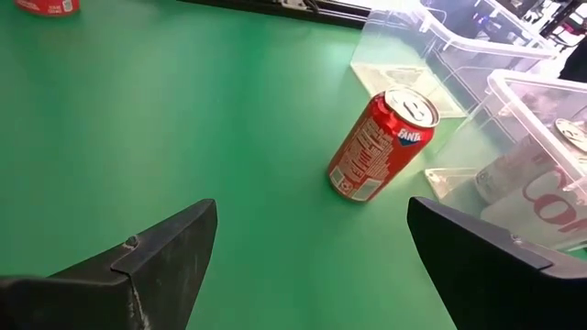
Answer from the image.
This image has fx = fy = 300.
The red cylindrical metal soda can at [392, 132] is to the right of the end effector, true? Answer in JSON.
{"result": true}
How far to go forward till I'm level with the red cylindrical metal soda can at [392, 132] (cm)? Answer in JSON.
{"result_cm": 15.5}
